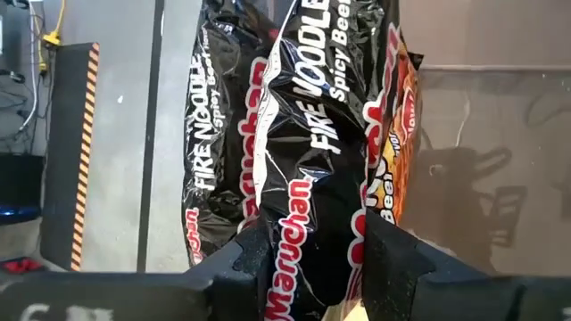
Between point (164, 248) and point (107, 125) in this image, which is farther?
point (107, 125)

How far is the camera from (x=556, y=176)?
0.487 ft

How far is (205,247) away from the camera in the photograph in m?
0.12

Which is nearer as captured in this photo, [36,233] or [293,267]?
[293,267]

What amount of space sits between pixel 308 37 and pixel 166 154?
1499 mm

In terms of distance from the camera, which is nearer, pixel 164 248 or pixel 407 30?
pixel 407 30

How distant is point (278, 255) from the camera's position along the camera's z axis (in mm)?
78

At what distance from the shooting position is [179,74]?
56.94 inches

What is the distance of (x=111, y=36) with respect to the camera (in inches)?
68.72

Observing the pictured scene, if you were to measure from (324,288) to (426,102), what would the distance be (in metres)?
0.14

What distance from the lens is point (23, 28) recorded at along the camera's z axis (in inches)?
81.14

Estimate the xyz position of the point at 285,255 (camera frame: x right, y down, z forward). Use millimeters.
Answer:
(-1, 25, 78)

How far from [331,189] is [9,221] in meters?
2.51

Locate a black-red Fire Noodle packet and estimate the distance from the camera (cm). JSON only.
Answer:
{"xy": [317, 160], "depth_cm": 8.0}

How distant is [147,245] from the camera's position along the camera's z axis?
1474 millimetres

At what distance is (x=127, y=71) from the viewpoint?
164.8cm

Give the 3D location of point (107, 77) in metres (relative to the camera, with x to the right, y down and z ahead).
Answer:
(-1.090, -0.523, 1.729)

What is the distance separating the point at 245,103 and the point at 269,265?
7.0 cm
